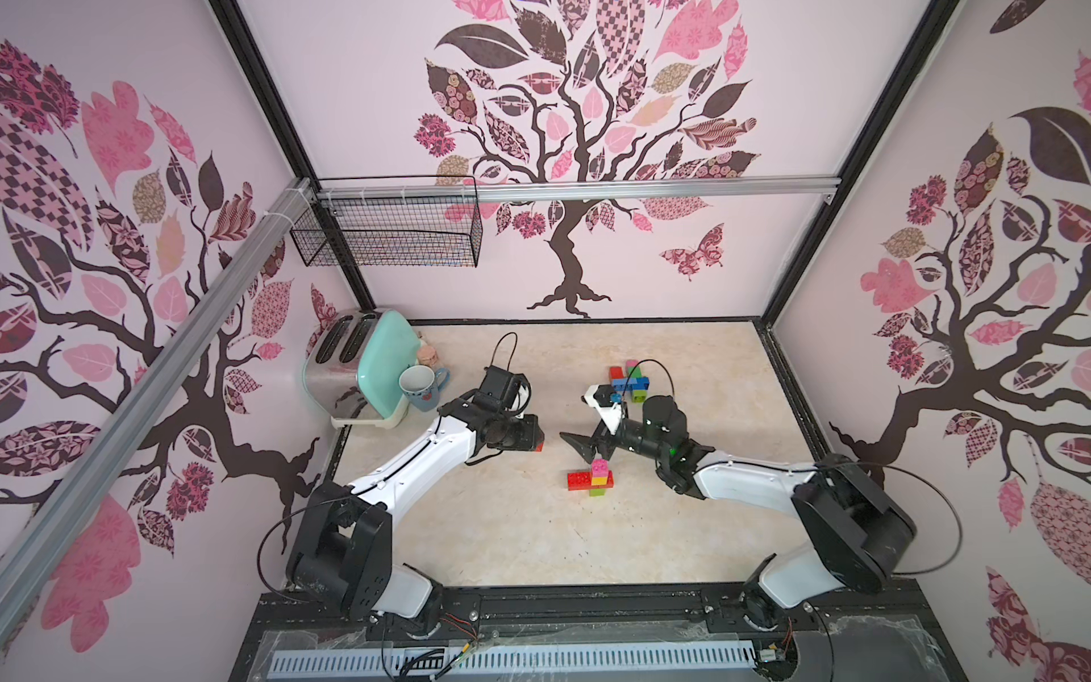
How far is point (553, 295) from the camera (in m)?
1.22
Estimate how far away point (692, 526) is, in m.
0.86
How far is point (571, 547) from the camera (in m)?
0.83
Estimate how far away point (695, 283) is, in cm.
119.5
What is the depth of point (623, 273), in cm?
117.2
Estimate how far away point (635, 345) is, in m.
1.18
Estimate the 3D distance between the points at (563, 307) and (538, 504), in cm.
59.2
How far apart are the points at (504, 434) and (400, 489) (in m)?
0.26
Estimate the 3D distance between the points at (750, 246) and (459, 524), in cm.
101.2
